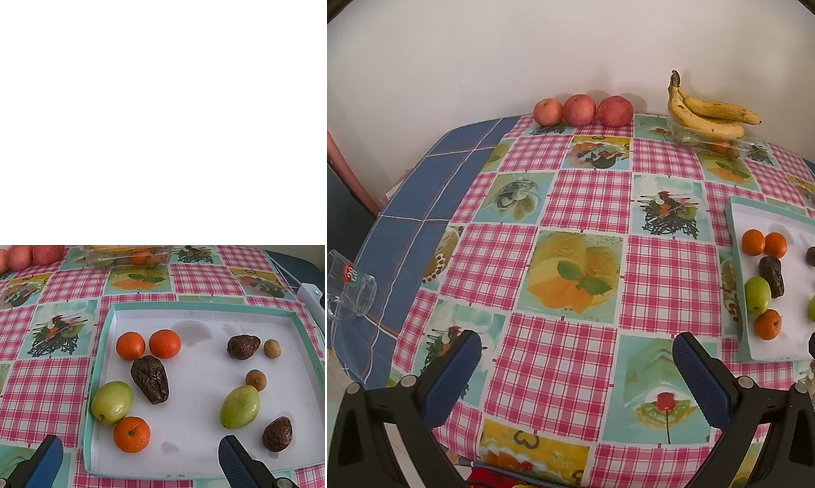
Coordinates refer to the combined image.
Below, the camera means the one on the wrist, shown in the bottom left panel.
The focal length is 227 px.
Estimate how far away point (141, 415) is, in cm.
24.5
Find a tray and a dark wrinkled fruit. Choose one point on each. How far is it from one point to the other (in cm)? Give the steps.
Tray: pixel (100, 390), depth: about 22.7 cm
Dark wrinkled fruit: pixel (150, 378), depth: about 23.9 cm
Offset in the image plane: about 5.3 cm
Depth offset = 23.9 - 22.7 = 1.2 cm
Straight-line distance = sqrt(offset in the image plane^2 + depth offset^2) = sqrt(5.3^2 + 1.2^2) = 5.4 cm
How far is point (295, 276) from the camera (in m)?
0.400
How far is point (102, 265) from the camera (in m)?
0.418
